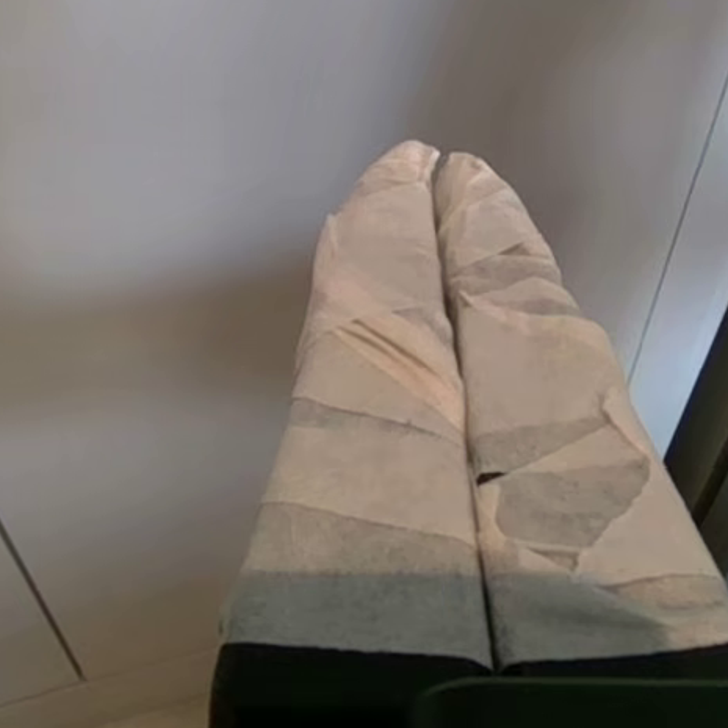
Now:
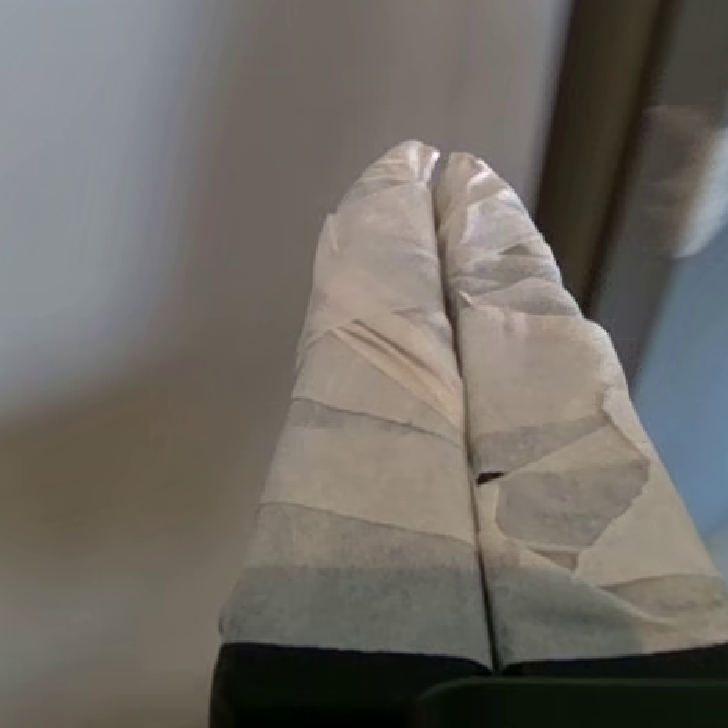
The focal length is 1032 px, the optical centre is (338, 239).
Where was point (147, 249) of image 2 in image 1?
[456, 101]
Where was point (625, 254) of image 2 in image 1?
out of view
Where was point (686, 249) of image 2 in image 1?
out of view
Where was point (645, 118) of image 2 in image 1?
out of view
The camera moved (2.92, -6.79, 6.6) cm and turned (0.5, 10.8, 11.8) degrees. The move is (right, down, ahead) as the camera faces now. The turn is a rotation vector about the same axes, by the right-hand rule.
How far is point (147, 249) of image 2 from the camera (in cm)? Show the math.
Match in image 1: (456, 101)
Lens distortion: small
Corrected for the turn = (456, 101) rotated by (-0.5, -10.8, -11.8) degrees = (232, 109)
Shift in y = 109 - 249 = -140 px
Pixels from centre = 109 - 239 = -130 px
Depth = (focal length * move down - pixels from centre * move ahead) / shift = (1032 * (-6.79) - (-130) * 6.6) / (-140) = (-7007.28 - (-858)) / (-140) = -6149.28 / (-140) = 43.9 cm
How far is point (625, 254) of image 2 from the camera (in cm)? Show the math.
Match in image 1: out of view, so can't triangulate
Estimated depth: about 59.8 cm
